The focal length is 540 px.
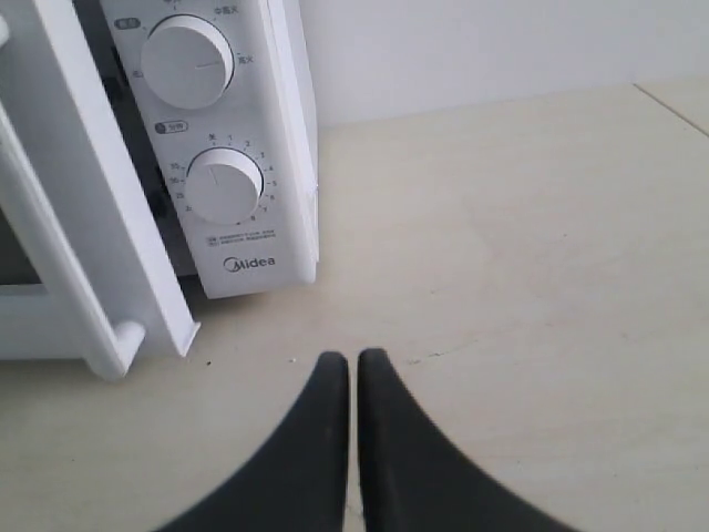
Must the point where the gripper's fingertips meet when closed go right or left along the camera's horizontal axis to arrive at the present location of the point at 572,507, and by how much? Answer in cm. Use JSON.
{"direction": "right", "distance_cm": 10.6}

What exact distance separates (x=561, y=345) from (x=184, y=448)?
0.24m

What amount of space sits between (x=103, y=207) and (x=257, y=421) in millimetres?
151

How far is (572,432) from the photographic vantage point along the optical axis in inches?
11.64

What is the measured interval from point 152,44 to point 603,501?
315 mm

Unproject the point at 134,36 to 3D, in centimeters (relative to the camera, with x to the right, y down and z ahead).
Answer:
(-11.4, -10.8, 28.8)

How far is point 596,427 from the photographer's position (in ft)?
0.97

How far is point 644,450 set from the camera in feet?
0.93

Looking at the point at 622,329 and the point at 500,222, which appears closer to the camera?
the point at 622,329

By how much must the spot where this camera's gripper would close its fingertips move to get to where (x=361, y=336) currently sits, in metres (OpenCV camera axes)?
(0.007, 0.032, 0.254)

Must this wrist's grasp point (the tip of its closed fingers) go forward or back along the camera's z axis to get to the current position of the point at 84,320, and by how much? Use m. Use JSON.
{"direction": "forward", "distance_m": 0.155}

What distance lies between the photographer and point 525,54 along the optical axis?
0.64m

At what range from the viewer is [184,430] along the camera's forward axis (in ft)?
1.08

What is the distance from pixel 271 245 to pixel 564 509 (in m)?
0.23

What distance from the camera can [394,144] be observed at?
61.7 cm

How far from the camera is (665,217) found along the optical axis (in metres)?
0.44

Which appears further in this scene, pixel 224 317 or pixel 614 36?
pixel 614 36

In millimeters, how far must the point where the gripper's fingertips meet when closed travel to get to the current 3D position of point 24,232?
196

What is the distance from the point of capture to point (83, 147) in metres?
0.25

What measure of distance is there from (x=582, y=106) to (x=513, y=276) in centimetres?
32.5

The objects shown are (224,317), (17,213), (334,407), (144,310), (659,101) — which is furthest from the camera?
(659,101)

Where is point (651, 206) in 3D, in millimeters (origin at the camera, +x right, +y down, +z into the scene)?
(247, -30, 456)

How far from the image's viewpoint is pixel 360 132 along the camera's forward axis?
0.66 metres

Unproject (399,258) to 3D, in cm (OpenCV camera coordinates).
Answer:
(3.8, 1.3, 44.1)

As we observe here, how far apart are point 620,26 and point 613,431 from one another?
1.662 feet

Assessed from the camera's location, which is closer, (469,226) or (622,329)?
(622,329)

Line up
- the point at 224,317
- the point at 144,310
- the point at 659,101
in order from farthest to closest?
the point at 659,101, the point at 224,317, the point at 144,310
